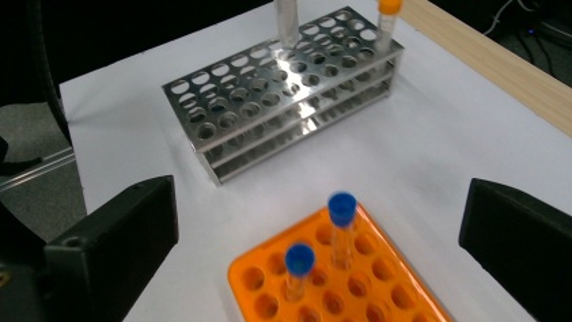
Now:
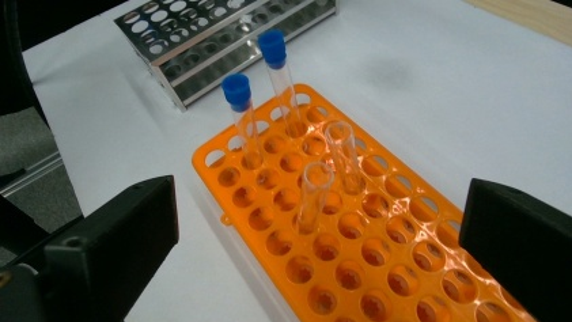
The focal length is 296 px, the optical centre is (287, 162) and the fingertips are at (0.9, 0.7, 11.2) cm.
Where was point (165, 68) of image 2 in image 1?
[208, 151]
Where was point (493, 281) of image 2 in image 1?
out of view
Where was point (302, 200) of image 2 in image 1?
out of view
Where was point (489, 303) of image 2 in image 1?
out of view
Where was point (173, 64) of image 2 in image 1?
[217, 146]
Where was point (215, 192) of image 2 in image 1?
out of view
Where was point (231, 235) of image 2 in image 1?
out of view
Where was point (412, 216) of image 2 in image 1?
out of view
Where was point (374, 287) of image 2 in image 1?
out of view
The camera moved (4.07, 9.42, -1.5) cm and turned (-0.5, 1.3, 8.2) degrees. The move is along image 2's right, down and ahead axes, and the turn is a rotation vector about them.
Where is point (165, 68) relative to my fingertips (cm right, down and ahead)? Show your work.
In image 1: (208, 151)
Lens distortion: small
Without the rotation = (208, 151) rotated by (0.5, -1.3, -8.2) degrees = (200, 160)
Parallax in y = 160 - 68 = 92 px
Pixels from centre = 160 - 162 = -2 px
Depth = (focal length × move down - pixels from centre × move ahead) / parallax = (296 × 9.42 - (-2) × (-1.5)) / 92 = (2788.32 - 3) / 92 = 2785.32 / 92 = 30.3 cm
Right of the camera = (x - centre x) × depth / focal length = (165 - 287) × 30.3 / 296 = -12.5 cm
Down from the camera = (y - centre y) × depth / focal length = (68 - 162) × 30.3 / 296 = -9.6 cm
Offset = (right, down, depth) - fingertips = (-12.5, -9.6, 30.3) - (0.9, 0.7, 11.2) = (-13.4, -10.3, 19.1) cm
If I closed now, would that point be between the fingertips? no
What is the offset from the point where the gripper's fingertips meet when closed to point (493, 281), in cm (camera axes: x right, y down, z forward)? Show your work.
In image 1: out of view, so can't triangulate
Depth ≈ 17.3 cm
Right of the camera ≈ 12.2 cm
Down from the camera ≈ 7.0 cm
Offset = (right, down, depth) - fingertips = (12.2, 7.0, 17.3) - (0.9, 0.7, 11.2) = (11.3, 6.3, 6.1) cm
If I closed now, would that point be between the fingertips? no
